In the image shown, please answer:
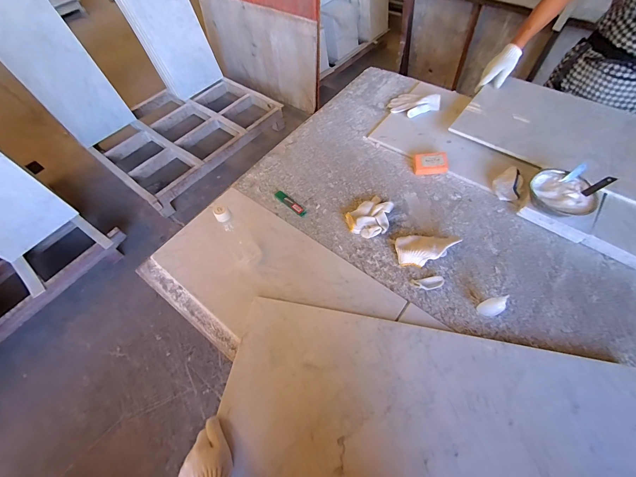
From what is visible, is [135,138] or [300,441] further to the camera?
[135,138]

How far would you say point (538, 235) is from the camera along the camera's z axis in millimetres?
719

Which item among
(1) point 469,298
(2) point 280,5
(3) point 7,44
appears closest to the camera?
(1) point 469,298

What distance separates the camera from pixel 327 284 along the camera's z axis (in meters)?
0.683

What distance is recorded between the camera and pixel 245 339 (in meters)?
0.617

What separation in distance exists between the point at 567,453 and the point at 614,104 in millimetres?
1013

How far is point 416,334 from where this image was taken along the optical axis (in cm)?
59.6

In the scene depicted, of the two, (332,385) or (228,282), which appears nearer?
(332,385)

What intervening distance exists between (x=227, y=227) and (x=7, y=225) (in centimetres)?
165.3

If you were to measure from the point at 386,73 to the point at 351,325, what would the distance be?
1039 mm

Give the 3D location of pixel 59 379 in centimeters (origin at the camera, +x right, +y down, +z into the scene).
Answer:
(-128.2, 69.7, 138.3)

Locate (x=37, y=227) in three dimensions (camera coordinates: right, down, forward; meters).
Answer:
(-1.535, -0.059, 1.529)

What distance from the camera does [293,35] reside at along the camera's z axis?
1.937 meters

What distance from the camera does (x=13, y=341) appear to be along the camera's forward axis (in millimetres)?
1410

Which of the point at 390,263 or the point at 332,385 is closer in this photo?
the point at 332,385

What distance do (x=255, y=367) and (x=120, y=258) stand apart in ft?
5.245

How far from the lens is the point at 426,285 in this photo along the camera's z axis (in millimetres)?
669

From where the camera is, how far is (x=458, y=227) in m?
0.751

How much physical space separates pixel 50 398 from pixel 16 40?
1.856 metres

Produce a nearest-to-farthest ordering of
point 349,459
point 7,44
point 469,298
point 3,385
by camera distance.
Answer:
point 349,459 → point 469,298 → point 3,385 → point 7,44

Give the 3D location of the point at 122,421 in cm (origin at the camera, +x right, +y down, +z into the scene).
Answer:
(-90.8, 84.7, 129.5)

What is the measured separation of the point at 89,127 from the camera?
1.916 m

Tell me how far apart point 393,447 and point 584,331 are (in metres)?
0.475
